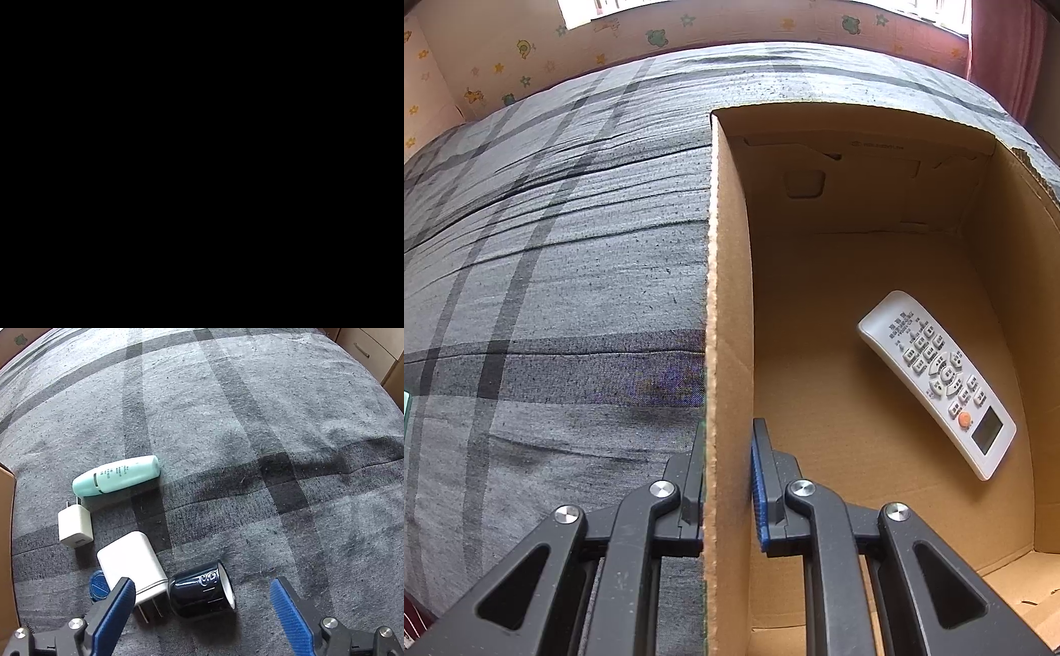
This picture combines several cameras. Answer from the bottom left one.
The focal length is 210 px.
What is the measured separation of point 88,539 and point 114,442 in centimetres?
10.6

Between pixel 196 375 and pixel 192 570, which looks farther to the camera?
pixel 196 375

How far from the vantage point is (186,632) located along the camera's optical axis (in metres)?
0.135

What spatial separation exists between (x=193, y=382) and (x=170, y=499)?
0.510ft

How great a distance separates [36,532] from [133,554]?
5.50 inches

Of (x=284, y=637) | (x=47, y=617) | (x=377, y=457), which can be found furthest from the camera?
(x=377, y=457)

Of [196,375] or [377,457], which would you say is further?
[196,375]

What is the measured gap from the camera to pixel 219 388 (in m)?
0.227

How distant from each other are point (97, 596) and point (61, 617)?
5.6 cm

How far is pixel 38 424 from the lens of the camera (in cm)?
25.4

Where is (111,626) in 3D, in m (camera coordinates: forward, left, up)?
(0.070, 0.038, -0.054)

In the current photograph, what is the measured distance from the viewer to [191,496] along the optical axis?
0.574ft

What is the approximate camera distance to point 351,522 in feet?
0.492

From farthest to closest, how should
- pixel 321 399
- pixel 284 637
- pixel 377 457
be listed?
pixel 321 399 > pixel 377 457 > pixel 284 637

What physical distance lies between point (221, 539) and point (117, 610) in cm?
9.7

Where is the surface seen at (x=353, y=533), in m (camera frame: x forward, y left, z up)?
(0.146, -0.130, -0.030)

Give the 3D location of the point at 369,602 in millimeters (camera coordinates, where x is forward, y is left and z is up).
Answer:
(120, -143, -87)

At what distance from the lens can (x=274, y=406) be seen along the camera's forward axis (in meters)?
0.209

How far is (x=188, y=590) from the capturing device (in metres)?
0.123

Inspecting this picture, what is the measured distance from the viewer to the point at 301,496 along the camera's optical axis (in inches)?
6.55

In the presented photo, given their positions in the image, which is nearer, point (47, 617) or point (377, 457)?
point (47, 617)

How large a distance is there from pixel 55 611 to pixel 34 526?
99mm

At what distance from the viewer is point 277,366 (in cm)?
24.0
